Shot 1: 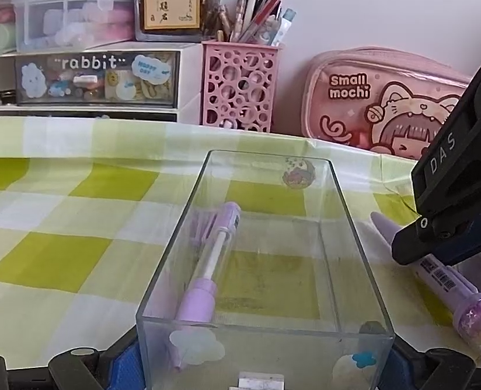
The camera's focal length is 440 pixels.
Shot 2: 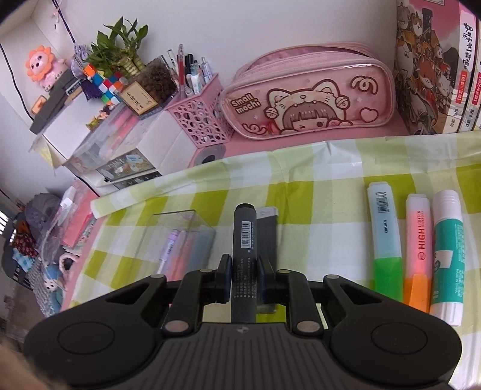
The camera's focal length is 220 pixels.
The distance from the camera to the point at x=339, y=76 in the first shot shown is 15.0 inches.
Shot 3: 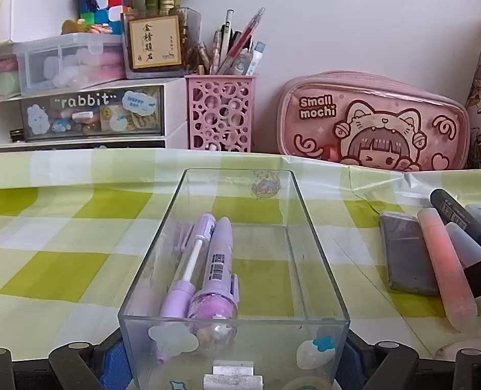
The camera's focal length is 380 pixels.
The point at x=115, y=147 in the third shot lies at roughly 13.4 inches from the camera.
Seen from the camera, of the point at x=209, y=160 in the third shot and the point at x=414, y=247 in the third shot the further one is the point at x=209, y=160 in the third shot.
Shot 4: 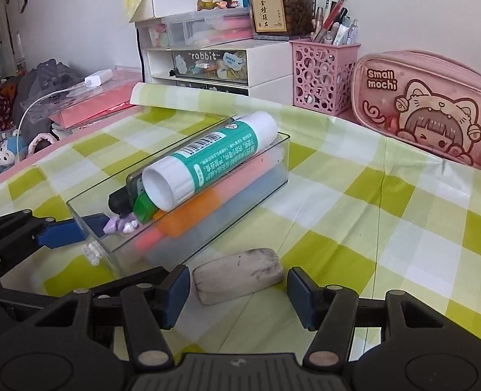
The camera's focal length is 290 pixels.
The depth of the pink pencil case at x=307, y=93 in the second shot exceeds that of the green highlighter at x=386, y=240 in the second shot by 2.9 inches.
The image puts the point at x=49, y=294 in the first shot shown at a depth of 7.5 inches.
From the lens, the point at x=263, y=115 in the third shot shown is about 18.7 inches away.
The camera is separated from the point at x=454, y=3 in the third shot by 16.0 inches.
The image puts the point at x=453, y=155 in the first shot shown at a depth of 5.2 inches.
